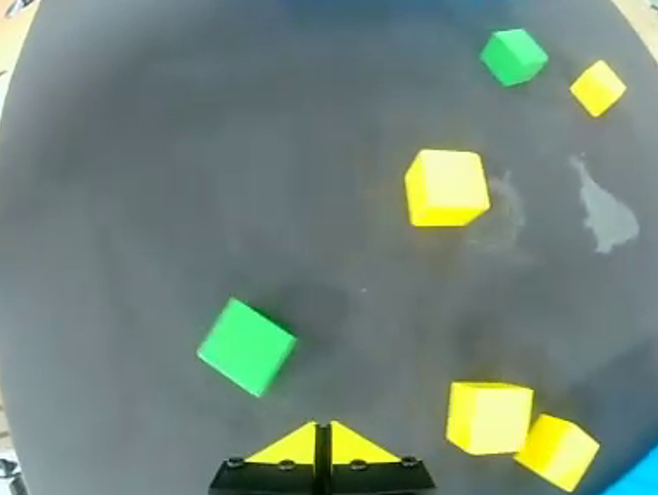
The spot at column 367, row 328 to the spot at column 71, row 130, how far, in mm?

About 239 mm.

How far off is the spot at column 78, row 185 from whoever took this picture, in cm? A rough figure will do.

It's roughly 19 cm from the lens.

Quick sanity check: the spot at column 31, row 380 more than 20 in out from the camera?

Nope

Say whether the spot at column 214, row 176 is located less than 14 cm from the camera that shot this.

Nope

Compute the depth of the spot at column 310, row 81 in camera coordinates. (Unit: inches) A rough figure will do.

About 8 in from the camera.

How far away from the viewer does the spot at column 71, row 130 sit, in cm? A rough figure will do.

It's about 20 cm away.

